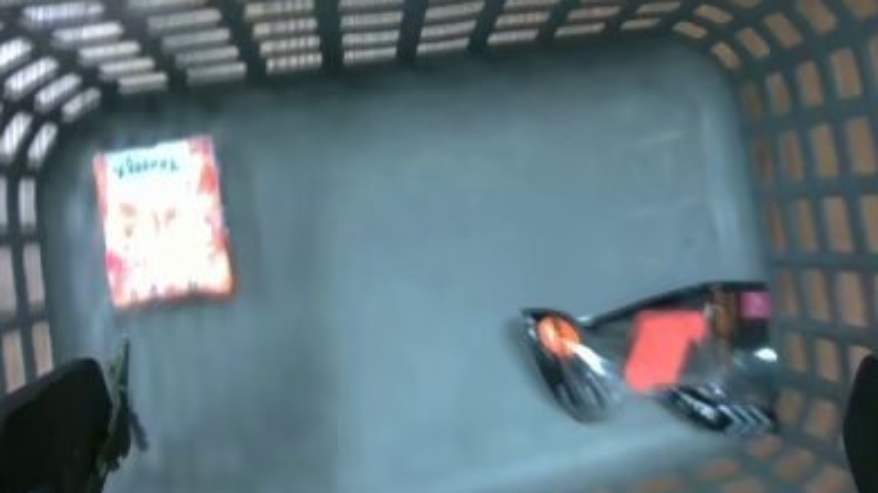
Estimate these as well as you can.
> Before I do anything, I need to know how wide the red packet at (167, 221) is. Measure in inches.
2in or so.
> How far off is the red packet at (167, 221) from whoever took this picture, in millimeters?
322mm, roughly.
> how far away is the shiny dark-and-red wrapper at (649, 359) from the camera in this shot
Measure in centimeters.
Maybe 39cm.
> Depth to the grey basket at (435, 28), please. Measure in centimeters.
Around 34cm.
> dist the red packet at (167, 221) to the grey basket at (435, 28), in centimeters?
roughly 15cm
